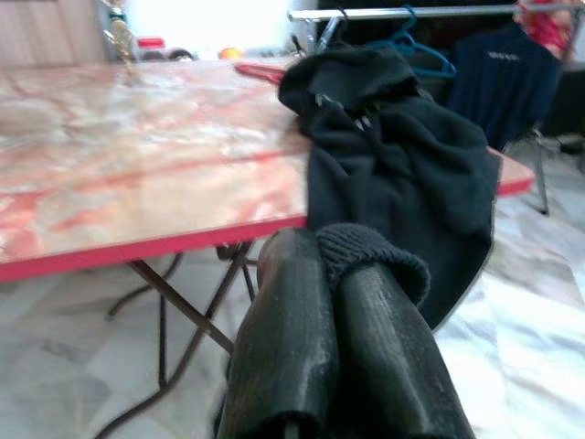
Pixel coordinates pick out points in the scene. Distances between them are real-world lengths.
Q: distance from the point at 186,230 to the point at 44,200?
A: Estimated: 155 mm.
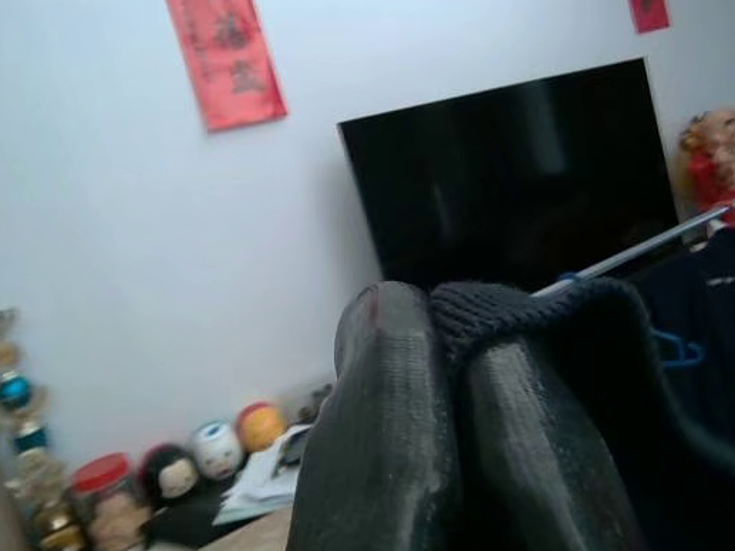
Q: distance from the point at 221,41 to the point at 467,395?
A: Estimated: 1325 mm.
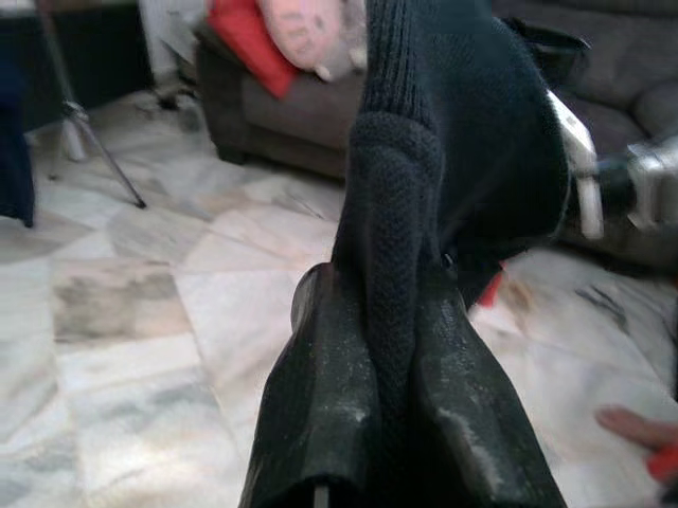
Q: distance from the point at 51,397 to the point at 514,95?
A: Estimated: 1119 mm.
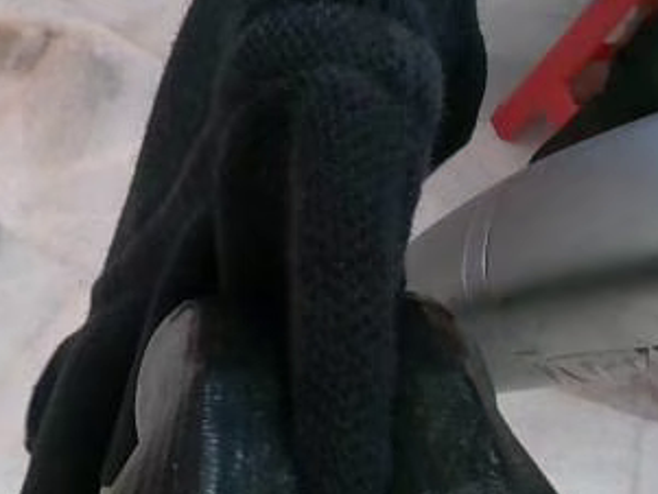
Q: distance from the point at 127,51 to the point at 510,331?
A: Estimated: 834 mm.
